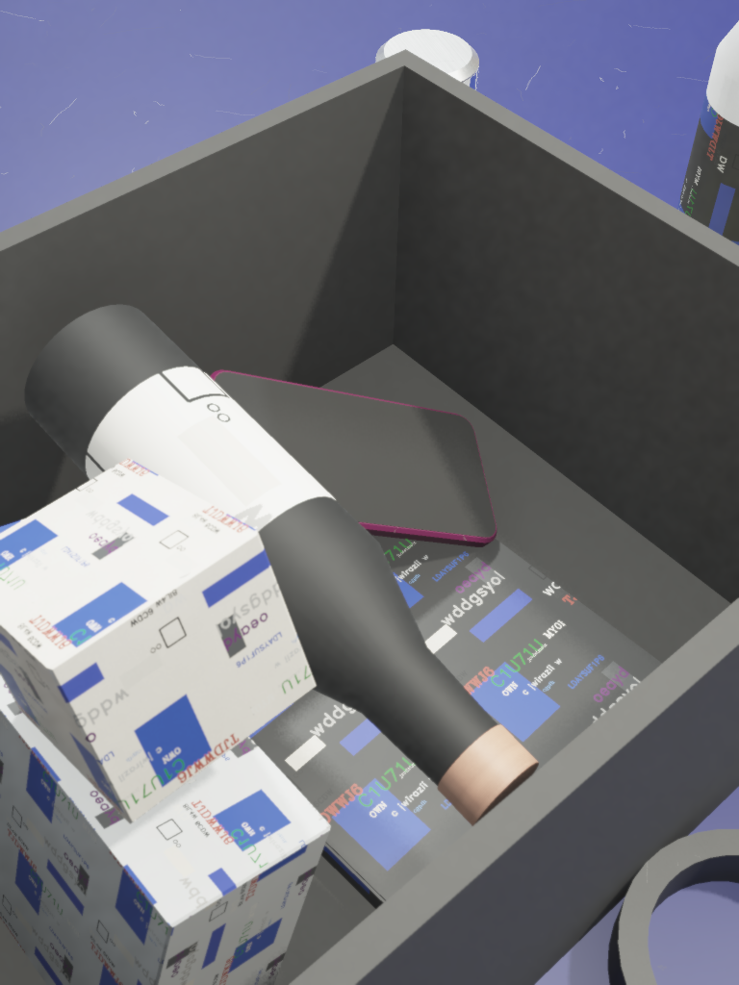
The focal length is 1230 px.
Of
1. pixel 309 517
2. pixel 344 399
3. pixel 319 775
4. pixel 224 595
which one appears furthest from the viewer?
pixel 344 399

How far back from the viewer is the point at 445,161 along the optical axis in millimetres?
560

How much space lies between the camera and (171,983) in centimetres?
37.1

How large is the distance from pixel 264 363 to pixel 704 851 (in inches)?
11.97

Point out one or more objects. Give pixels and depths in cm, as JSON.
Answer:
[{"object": "bottle", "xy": [307, 539], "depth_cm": 41.4}]

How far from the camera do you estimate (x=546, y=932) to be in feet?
1.336

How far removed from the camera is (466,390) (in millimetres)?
642

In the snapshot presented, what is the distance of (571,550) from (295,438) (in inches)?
5.88

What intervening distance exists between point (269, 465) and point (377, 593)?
61mm

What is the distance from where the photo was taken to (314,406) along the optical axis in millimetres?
536

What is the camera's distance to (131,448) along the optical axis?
0.437m

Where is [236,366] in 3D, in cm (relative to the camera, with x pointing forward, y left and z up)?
(59.3, 6.4, 6.1)

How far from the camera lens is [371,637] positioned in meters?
0.407

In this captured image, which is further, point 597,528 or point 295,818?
point 597,528

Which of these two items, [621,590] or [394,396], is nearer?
[621,590]

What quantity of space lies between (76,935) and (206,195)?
29.3 cm

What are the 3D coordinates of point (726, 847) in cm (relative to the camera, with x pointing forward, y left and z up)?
(46.3, -13.4, -13.4)

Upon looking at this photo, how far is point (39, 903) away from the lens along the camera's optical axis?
412 millimetres
